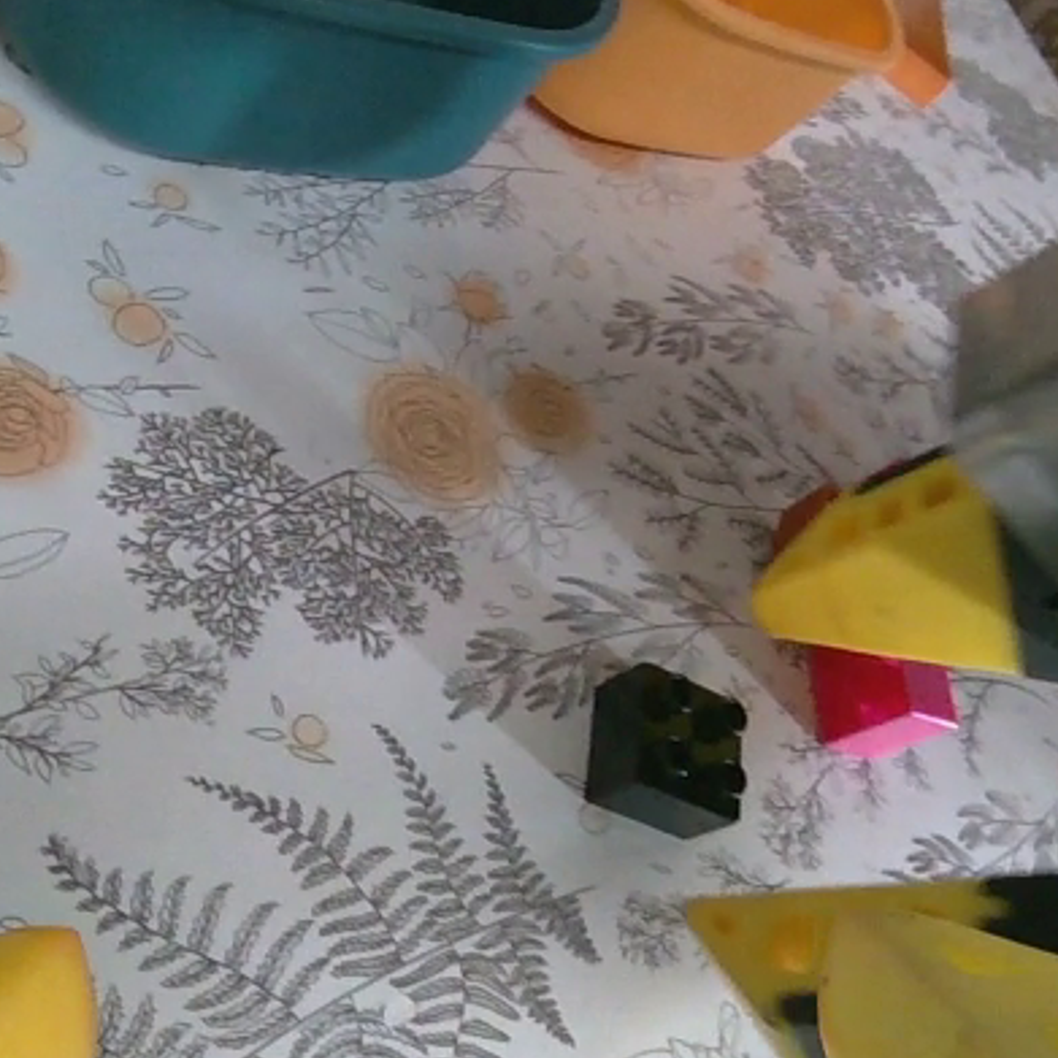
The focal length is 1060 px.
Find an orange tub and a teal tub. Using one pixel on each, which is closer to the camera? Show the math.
Orange tub: at (713, 63), depth ≈ 33.2 cm
Teal tub: at (299, 55), depth ≈ 23.3 cm
Comparison: 23.3 < 33.2
Answer: teal tub
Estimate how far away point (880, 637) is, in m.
0.25
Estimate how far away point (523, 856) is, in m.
0.23
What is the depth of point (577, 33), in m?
0.26
